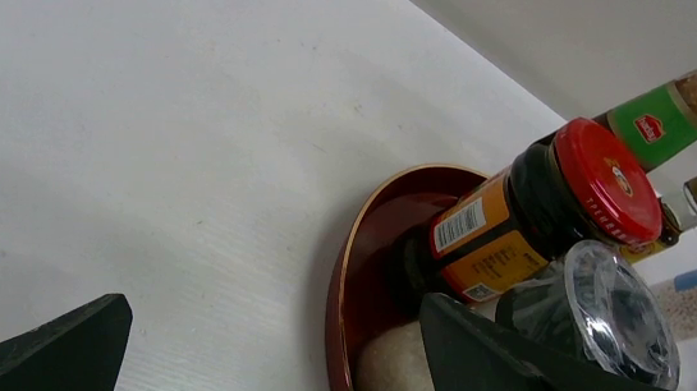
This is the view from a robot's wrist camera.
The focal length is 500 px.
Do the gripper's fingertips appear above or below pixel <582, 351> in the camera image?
In the camera image, the gripper's fingertips are above pixel <582, 351>.
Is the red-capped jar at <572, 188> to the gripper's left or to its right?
To line up with the red-capped jar at <572, 188>, the gripper must shift right.
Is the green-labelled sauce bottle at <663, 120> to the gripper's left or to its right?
To line up with the green-labelled sauce bottle at <663, 120>, the gripper must shift right.
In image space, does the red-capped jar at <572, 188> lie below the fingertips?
No.
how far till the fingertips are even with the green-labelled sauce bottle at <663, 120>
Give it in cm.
Along the gripper's pointing direction, the green-labelled sauce bottle at <663, 120> lies ahead of the fingertips by 13.4 centimetres.
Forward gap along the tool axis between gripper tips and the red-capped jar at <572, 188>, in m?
Along where the gripper points, the separation between its tips and the red-capped jar at <572, 188> is 0.075 metres.
